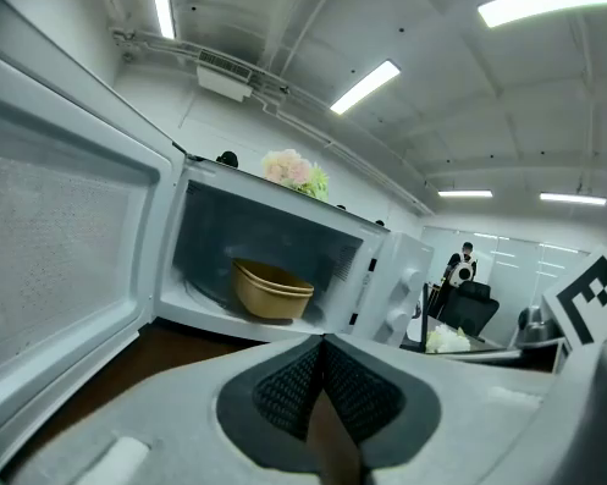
Comparing point [319, 91] and point [408, 169], the more distant object is point [408, 169].
Comparing point [450, 233] and point [320, 194], the more distant object is point [450, 233].
Comparing point [340, 341] and point [395, 197], the more distant object is point [395, 197].
In this image, the depth of point [390, 191] is roughly 14.5 feet.
